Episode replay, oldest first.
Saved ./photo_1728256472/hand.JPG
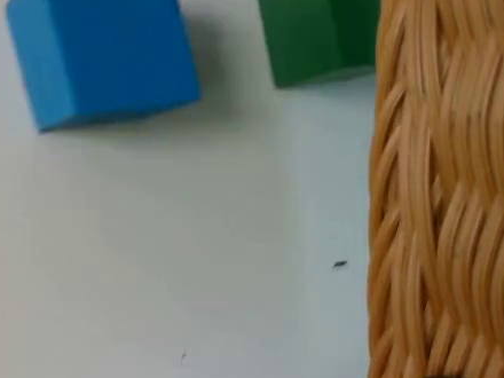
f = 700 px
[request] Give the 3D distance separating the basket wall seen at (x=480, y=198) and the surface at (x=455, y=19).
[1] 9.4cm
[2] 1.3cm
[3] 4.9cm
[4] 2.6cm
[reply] [4] 2.6cm
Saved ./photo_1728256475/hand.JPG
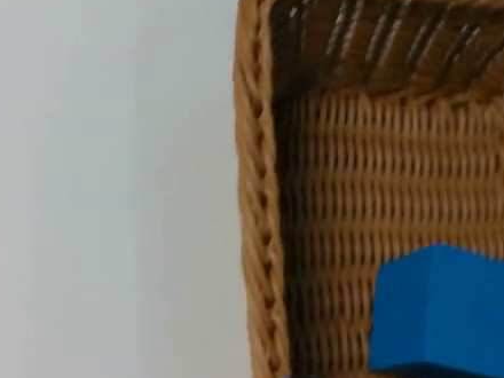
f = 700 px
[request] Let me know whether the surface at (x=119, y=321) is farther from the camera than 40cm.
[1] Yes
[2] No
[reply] [2] No
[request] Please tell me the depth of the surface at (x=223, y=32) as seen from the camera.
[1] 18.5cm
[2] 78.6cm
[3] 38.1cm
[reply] [3] 38.1cm
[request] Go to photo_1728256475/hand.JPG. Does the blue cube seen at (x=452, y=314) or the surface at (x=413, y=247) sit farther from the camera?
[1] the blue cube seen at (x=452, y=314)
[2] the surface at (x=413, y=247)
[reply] [2] the surface at (x=413, y=247)
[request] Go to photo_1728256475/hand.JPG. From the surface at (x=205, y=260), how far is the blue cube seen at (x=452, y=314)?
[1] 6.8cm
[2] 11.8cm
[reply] [2] 11.8cm
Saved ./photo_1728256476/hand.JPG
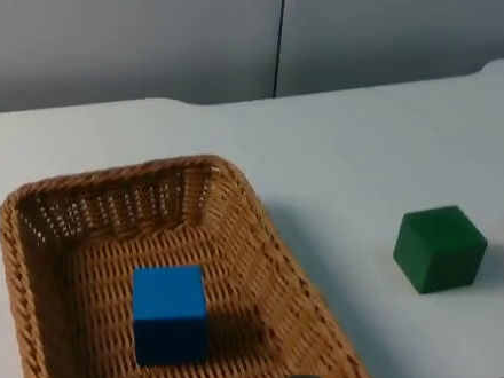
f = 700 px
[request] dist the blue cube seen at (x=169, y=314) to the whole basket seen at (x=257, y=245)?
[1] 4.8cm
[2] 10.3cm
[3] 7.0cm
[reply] [2] 10.3cm
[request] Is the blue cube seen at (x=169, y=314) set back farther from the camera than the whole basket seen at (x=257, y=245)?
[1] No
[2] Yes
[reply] [1] No
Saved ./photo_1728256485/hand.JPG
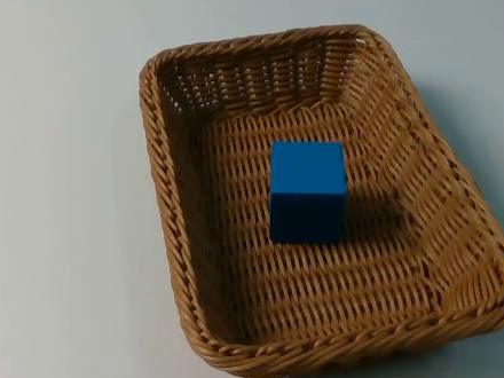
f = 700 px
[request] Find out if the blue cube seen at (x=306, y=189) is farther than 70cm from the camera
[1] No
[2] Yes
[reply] [1] No
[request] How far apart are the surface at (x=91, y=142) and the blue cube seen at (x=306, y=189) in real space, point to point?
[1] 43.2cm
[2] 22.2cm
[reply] [2] 22.2cm
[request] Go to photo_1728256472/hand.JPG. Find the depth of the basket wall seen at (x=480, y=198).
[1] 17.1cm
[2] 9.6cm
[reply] [2] 9.6cm
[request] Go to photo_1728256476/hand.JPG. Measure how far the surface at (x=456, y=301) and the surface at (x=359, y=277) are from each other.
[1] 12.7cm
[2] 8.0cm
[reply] [2] 8.0cm
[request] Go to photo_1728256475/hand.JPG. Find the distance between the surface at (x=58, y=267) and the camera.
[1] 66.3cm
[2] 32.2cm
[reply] [2] 32.2cm
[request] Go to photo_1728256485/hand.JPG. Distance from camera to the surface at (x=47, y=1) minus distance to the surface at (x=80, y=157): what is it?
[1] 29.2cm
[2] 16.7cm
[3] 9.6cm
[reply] [2] 16.7cm
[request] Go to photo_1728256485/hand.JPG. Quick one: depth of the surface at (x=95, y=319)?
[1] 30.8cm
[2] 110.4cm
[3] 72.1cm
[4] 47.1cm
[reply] [4] 47.1cm
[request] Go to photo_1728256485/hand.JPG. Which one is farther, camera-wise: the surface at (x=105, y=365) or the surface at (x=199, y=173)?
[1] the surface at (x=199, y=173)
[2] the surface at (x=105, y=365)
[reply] [1] the surface at (x=199, y=173)
